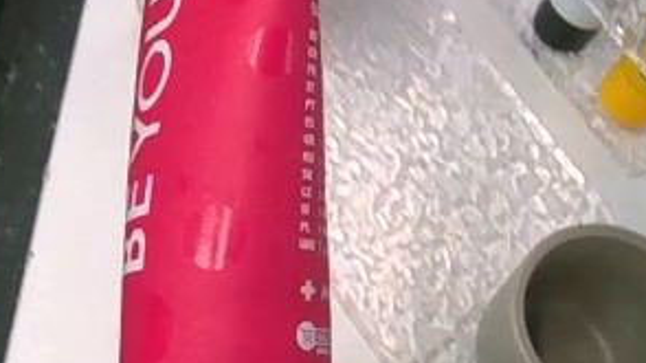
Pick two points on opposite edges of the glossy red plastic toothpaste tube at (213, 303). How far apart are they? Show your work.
Real size ≈ 2.5 cm
Edges: (121, 303), (328, 303)
Size in pixels = 328 - 121 = 207 px
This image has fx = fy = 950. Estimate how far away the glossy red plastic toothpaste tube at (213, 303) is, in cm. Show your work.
Distance from the camera = focal length × real size / size in pixels = 950 × 2.5 / 207 = 11.5 cm
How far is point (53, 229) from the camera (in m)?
0.34
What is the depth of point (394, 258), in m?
0.36
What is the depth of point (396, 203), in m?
0.36
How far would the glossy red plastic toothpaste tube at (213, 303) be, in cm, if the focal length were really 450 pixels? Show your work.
Distance from the camera = focal length × real size / size in pixels = 450 × 2.5 / 207 = 5.4 cm
